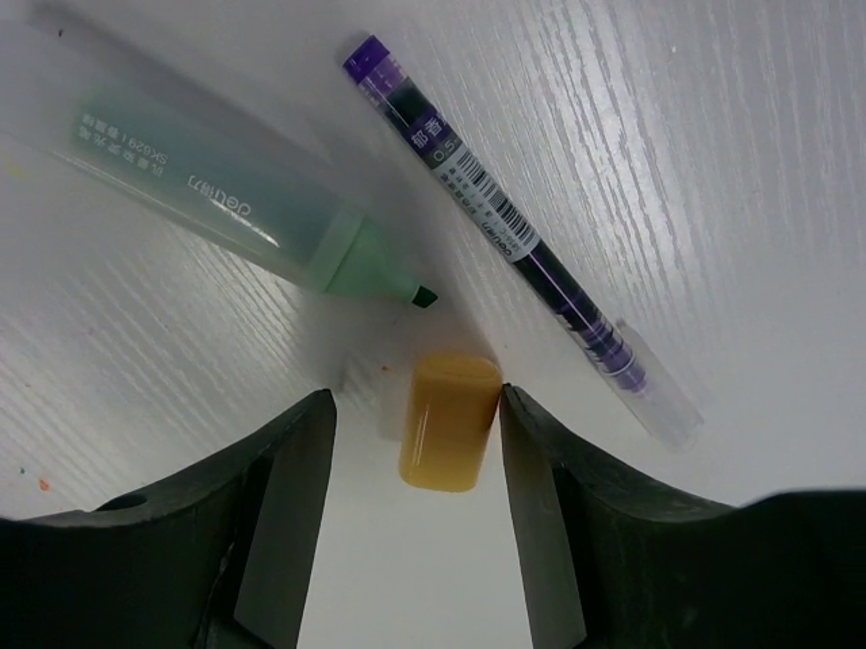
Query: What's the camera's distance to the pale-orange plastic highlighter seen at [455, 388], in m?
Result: about 0.14 metres
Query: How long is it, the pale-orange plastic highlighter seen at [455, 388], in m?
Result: about 0.04 metres
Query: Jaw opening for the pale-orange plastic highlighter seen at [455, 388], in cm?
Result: about 2 centimetres
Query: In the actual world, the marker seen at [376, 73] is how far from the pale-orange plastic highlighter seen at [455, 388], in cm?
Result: about 8 centimetres
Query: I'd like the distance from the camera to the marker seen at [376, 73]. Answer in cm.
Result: about 11 centimetres
